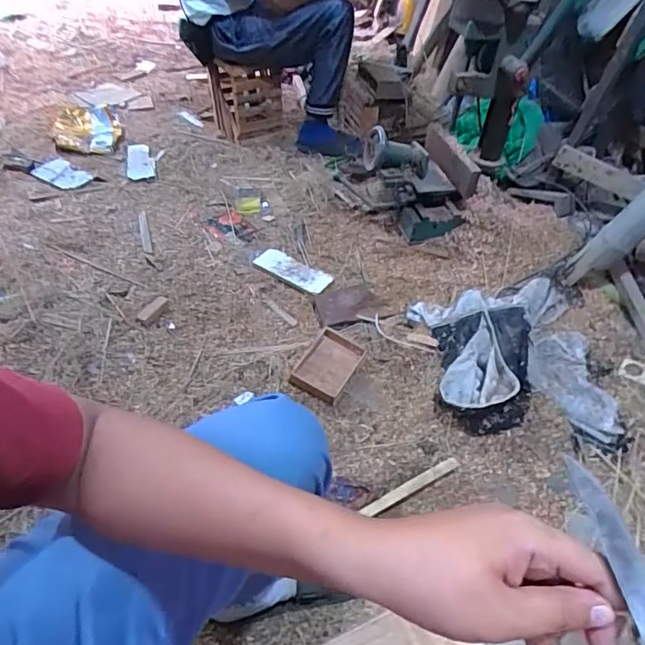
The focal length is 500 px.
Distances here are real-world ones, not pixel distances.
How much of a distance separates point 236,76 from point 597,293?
4.260 ft

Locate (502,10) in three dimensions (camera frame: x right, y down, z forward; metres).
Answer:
(0.385, -0.666, 1.066)

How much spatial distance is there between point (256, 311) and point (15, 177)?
3.103 ft

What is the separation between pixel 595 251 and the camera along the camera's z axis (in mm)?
1209

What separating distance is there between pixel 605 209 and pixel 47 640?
1648mm

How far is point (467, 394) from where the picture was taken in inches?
41.42

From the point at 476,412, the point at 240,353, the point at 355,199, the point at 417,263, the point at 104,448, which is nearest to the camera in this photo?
the point at 104,448

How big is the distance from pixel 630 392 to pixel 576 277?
11.97 inches

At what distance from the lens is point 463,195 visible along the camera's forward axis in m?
1.34

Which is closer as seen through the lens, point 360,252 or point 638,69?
point 360,252

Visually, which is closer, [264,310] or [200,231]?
[264,310]

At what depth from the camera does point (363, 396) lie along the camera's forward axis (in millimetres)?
1086

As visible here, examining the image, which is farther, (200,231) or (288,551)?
(200,231)

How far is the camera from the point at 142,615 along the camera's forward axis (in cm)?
39.8

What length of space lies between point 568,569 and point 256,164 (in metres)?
1.66

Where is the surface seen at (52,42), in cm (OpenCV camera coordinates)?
(-120.6, -124.9, 222.8)

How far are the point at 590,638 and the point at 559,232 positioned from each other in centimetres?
132.5

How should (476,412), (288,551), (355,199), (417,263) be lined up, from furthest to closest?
1. (355,199)
2. (417,263)
3. (476,412)
4. (288,551)

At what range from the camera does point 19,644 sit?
0.38 metres

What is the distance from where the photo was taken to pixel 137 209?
1500 millimetres

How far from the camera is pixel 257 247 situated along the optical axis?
142.8 cm

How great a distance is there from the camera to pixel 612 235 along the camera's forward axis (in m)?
1.18

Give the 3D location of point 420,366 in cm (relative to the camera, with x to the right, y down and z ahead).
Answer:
(22.0, 9.9, 112.6)
